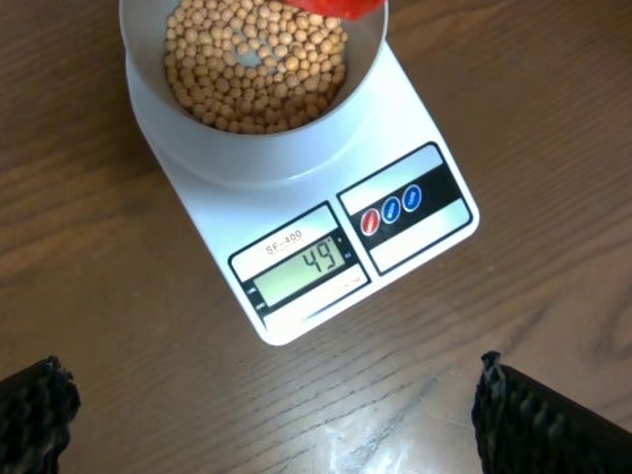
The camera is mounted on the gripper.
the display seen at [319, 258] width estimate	0.019 m
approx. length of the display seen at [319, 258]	0.051 m
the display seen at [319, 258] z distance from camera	0.250 m
